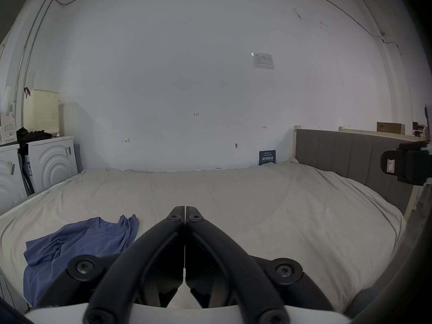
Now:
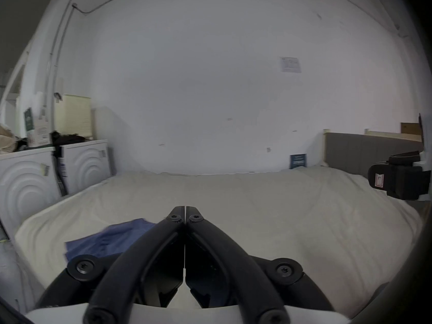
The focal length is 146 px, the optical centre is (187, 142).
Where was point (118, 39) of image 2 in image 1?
[90, 31]
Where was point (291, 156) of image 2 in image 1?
[260, 153]
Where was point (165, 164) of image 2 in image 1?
[131, 160]
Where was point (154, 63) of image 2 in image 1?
[122, 57]
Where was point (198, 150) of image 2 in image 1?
[164, 147]
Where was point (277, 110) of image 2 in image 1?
[246, 106]
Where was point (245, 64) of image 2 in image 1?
[215, 59]
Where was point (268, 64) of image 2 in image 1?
[239, 60]
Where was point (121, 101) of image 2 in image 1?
[88, 96]
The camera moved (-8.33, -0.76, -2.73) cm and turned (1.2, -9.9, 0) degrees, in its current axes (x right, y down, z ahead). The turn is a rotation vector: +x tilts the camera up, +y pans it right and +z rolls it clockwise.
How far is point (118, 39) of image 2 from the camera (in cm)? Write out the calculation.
In image 1: (90, 31)
Lens distortion: too large to triangulate
Depth: about 140.2 cm
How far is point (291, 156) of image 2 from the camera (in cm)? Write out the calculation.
In image 1: (260, 153)
Lens distortion: too large to triangulate
Depth: about 111.1 cm
